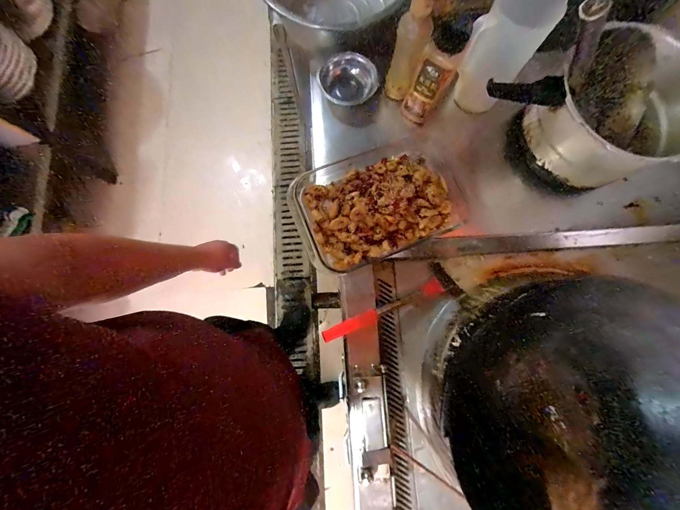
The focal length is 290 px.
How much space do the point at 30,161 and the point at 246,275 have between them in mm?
814

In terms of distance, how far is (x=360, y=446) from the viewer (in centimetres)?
55.2

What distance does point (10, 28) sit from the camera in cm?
70.5

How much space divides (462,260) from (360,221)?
0.29 m

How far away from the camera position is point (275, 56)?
142.0 centimetres

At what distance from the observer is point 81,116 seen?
3.049 feet

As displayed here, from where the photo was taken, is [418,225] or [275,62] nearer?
[418,225]

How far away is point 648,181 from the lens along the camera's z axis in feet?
2.09

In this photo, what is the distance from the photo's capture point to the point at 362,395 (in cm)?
57.8

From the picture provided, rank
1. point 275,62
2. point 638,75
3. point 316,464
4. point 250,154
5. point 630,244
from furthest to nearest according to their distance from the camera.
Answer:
point 250,154
point 275,62
point 316,464
point 630,244
point 638,75

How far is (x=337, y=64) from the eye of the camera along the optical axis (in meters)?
0.69

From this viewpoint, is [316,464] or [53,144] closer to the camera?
[53,144]

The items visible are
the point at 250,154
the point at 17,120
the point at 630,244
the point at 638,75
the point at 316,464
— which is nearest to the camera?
the point at 638,75

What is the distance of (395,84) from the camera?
68.3 cm

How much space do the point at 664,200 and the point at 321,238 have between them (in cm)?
76.5

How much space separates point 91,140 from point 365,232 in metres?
1.05

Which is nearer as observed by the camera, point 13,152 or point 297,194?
point 297,194

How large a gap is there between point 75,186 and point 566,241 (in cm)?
157.7

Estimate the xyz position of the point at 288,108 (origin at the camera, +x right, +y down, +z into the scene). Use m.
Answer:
(-0.262, -0.749, 1.479)

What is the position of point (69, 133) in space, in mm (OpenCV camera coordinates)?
(-894, -402, 956)

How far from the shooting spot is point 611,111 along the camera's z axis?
0.64 meters

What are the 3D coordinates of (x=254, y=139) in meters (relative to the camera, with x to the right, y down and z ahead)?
(-0.532, -0.724, 1.805)

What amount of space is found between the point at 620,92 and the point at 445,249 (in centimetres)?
47.9
